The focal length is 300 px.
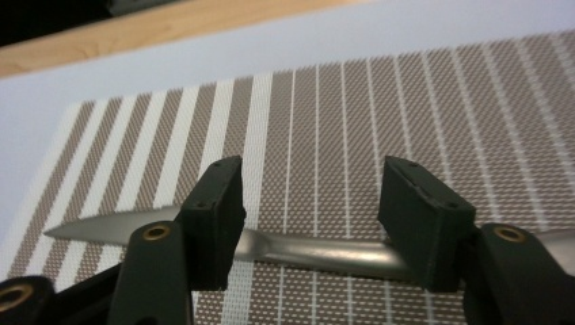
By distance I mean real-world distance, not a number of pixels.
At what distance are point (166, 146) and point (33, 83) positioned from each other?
0.17 metres

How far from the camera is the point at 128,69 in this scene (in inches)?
8.05

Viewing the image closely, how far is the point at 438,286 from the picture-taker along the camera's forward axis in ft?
0.23

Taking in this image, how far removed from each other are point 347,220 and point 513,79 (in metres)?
0.09

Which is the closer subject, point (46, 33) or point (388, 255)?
point (388, 255)

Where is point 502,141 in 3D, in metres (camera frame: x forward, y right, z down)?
(0.113, 0.083, -0.008)

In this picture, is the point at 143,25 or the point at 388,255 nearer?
the point at 388,255

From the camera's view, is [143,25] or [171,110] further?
[143,25]

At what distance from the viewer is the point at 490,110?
120mm

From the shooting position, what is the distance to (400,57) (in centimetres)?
14.4

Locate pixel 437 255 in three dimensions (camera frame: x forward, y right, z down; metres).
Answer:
(0.068, 0.035, 0.022)

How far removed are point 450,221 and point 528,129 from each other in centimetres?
7.8

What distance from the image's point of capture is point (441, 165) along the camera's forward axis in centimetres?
11.6

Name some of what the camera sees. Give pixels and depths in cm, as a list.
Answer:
- knife [305, 248]: 11.2 cm
- striped mat [407, 107]: 13.1 cm

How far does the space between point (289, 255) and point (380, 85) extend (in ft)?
0.29

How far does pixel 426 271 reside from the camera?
0.07 meters

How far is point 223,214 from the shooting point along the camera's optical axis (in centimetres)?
7.6

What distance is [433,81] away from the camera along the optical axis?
0.436ft
